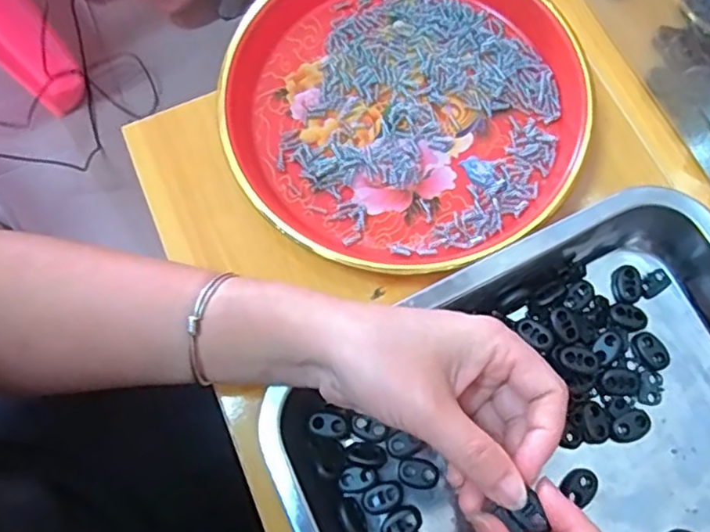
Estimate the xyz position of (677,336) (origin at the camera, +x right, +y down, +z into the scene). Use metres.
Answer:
(0.185, 0.040, 0.353)

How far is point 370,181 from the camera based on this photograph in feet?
1.26

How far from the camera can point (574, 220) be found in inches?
13.23

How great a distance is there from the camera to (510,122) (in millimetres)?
392

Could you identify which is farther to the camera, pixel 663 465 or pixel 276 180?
pixel 276 180

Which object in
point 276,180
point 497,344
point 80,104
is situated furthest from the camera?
point 80,104

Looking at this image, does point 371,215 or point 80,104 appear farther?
point 80,104

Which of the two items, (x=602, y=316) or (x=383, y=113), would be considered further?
(x=383, y=113)

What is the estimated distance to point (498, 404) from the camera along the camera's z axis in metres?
0.29

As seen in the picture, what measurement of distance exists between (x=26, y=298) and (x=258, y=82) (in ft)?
0.65

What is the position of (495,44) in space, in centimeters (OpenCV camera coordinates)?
(9.4, -14.8, 40.7)

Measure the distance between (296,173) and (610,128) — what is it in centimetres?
20.5

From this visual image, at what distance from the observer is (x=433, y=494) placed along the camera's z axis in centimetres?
33.9

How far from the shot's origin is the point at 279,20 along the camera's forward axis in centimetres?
40.8

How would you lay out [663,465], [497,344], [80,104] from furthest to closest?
[80,104] > [663,465] > [497,344]

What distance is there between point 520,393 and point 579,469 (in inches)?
3.45

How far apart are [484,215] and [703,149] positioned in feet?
0.49

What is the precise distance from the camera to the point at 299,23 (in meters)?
0.42

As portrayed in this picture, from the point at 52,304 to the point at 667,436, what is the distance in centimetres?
31.6

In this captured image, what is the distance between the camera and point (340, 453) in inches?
13.22

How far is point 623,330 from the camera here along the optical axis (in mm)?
350

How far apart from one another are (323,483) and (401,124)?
0.22m

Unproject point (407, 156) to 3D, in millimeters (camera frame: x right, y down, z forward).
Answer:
(33, -68, 387)
